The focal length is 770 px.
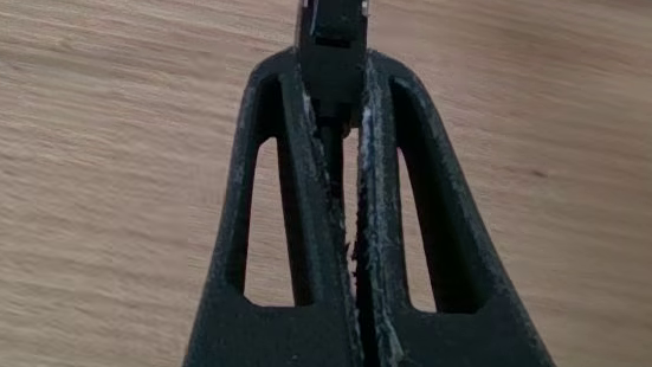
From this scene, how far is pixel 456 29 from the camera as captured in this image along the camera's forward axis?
0.17 metres

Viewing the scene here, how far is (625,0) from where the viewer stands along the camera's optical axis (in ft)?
0.62

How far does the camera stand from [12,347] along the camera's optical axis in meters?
0.13

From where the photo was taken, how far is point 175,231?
0.475 ft

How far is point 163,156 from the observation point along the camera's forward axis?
0.489 ft

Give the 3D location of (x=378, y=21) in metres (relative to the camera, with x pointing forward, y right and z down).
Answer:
(0.170, 0.011, -0.036)

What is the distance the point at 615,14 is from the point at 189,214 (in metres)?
0.11

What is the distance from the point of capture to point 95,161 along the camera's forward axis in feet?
0.48

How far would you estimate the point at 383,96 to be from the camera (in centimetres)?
11.3

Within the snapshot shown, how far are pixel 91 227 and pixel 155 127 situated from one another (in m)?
0.02

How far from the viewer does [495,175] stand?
16.4 centimetres

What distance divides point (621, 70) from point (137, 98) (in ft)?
0.36

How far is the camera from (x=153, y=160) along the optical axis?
0.486ft

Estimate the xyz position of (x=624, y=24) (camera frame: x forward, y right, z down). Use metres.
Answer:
(0.186, 0.070, -0.038)

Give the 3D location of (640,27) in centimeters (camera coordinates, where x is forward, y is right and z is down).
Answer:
(18.7, 7.4, -3.7)
